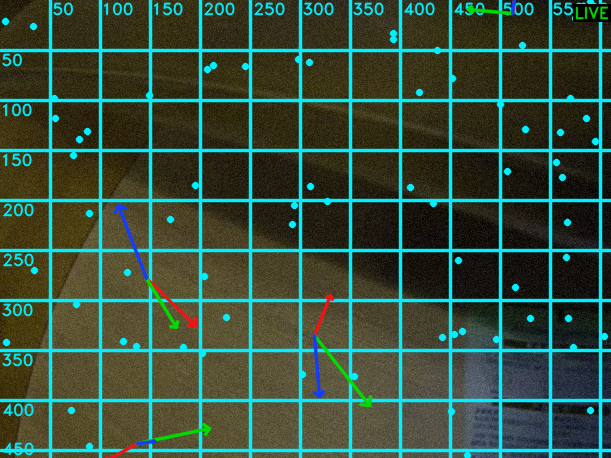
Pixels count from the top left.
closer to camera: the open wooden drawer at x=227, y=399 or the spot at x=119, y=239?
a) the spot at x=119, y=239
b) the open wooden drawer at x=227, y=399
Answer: b
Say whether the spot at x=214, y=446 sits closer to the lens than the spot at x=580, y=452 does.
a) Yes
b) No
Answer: b
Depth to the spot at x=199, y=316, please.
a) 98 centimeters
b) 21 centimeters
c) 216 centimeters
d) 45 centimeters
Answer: b
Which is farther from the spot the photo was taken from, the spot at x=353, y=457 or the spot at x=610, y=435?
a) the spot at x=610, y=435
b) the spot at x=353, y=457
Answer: b
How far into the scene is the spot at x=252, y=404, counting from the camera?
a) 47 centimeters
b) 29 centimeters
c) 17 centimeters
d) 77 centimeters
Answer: c
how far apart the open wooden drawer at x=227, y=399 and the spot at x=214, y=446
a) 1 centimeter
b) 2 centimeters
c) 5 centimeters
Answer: b
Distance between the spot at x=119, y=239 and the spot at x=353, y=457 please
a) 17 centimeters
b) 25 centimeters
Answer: a
